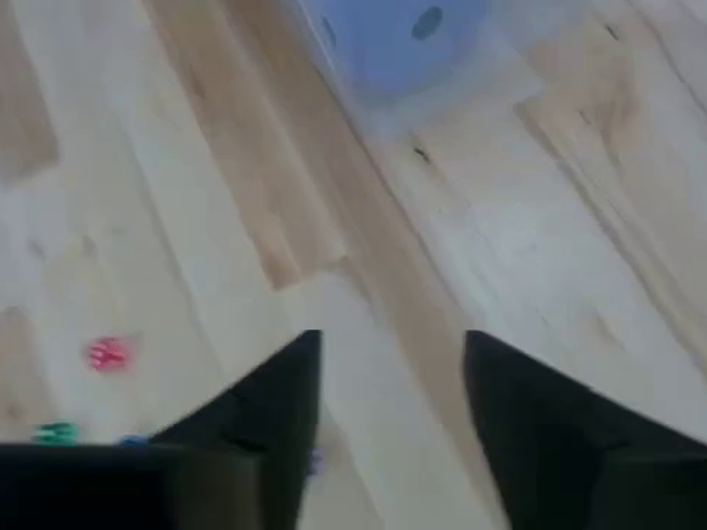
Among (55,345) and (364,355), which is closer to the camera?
(364,355)

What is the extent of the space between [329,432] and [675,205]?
0.645 feet

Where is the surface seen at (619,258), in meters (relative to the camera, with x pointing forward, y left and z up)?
(0.226, -0.125, 0.003)

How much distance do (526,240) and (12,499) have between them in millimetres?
230

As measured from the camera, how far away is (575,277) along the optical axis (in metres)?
0.227

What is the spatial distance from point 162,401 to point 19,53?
26.4 cm

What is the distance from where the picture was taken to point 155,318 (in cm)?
26.0

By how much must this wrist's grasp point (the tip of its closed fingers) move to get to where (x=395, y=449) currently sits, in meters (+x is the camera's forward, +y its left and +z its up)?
(0.113, -0.010, -0.067)

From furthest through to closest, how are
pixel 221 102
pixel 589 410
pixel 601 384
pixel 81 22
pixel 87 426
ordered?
pixel 81 22 > pixel 221 102 > pixel 87 426 > pixel 601 384 > pixel 589 410

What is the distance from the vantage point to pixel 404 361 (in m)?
0.231

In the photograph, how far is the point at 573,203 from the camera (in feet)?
0.773

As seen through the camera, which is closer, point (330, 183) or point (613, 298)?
point (613, 298)

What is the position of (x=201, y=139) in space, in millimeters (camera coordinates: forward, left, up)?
(282, 90, 75)

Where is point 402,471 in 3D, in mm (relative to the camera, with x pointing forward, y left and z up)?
(219, -23, -95)

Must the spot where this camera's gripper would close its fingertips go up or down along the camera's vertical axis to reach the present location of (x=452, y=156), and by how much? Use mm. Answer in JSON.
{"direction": "up", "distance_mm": 76}

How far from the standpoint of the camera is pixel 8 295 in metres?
0.279

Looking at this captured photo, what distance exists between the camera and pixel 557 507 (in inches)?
2.66

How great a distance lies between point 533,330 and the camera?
225 millimetres

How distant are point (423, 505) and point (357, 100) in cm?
21.0

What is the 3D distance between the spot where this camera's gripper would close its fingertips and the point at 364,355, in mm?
129

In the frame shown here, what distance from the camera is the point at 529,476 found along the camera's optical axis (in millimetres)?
76

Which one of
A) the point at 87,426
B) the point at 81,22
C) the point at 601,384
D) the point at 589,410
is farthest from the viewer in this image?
the point at 81,22

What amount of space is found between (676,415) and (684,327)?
0.039m

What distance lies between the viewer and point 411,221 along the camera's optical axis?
0.248m

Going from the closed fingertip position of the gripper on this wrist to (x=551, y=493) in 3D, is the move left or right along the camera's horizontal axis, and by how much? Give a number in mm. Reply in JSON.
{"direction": "right", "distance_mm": 19}

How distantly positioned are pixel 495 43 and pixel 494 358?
229 mm

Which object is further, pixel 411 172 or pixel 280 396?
pixel 411 172
